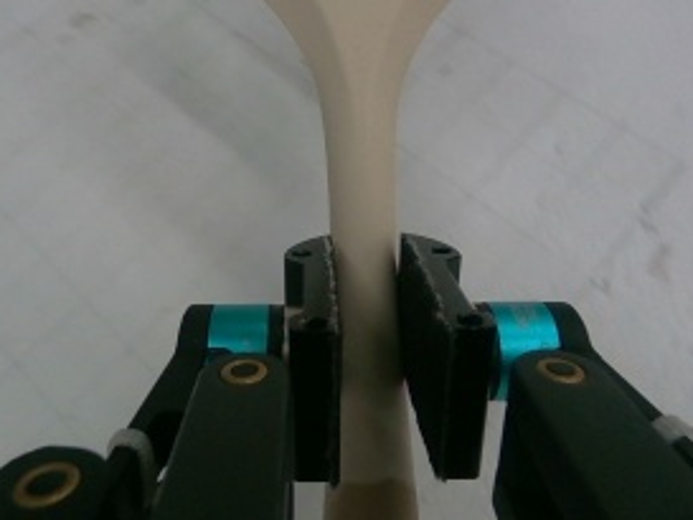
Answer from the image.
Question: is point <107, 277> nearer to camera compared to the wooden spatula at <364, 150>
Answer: nope

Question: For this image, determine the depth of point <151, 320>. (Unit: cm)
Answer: 14.5 cm

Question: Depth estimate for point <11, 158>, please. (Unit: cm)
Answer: 16.6 cm

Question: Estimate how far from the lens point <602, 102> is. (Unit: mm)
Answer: 171 mm

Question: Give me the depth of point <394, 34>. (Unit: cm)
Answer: 10.7 cm

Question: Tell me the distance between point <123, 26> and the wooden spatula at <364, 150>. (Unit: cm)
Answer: 13.5 cm

